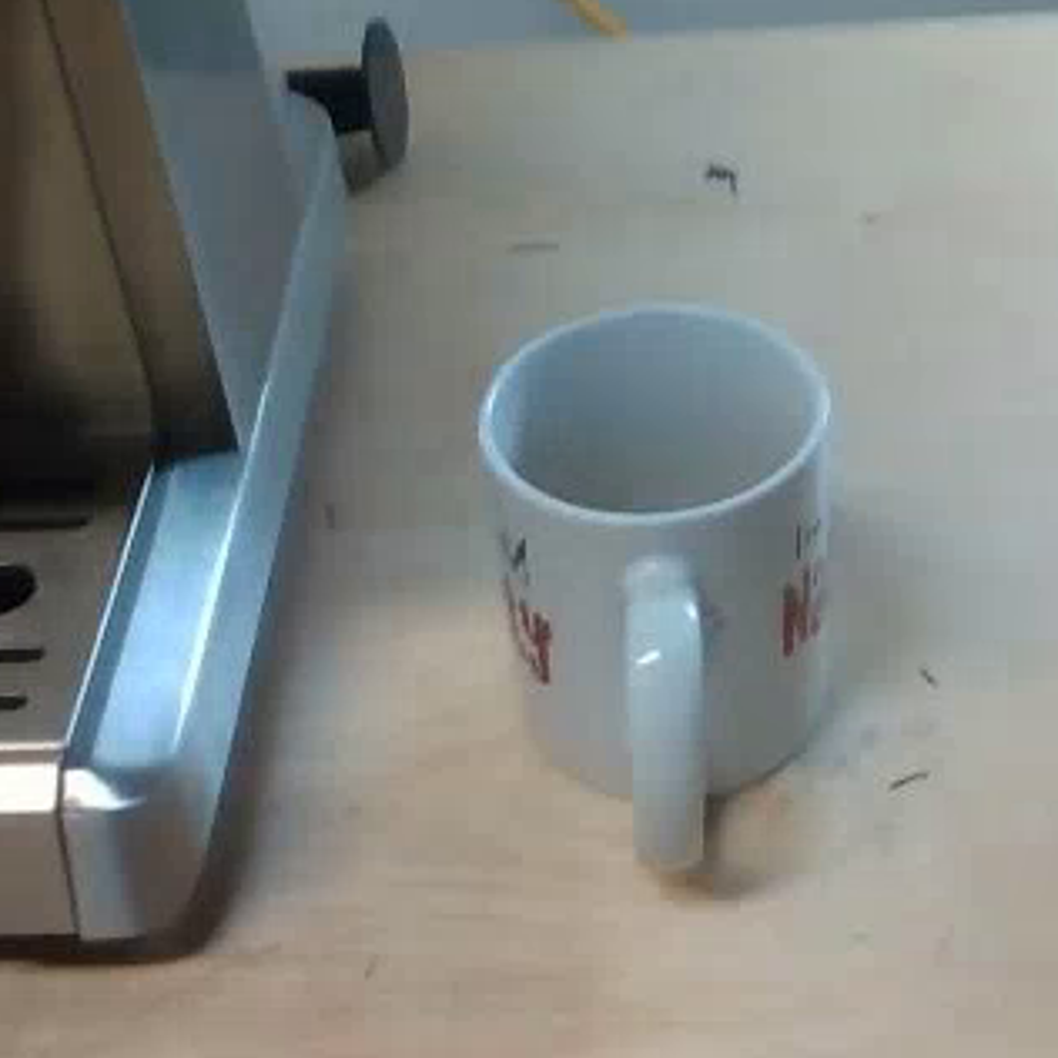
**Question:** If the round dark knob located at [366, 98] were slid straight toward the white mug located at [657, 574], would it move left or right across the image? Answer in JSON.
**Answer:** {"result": "right"}

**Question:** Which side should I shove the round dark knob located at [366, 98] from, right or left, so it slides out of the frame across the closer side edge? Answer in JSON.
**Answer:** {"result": "right"}

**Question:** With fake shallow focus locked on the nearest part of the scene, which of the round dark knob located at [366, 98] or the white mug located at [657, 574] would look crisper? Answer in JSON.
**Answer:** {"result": "the white mug"}

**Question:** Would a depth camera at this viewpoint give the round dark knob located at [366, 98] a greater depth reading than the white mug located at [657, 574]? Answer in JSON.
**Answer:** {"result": "yes"}

